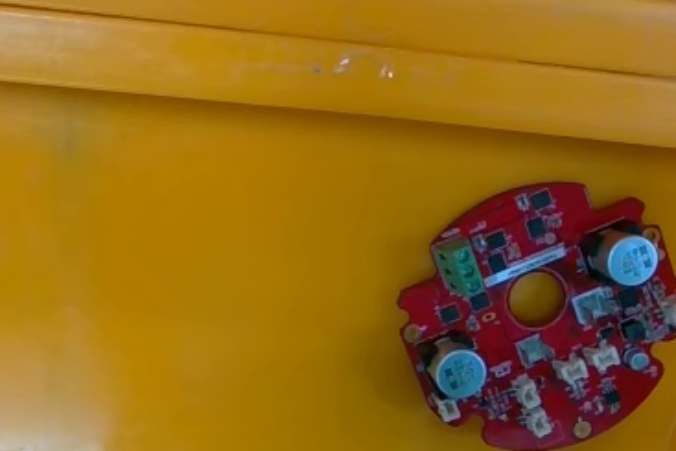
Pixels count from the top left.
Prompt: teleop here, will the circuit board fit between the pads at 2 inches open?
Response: No

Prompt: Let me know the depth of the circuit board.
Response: 9.4 inches

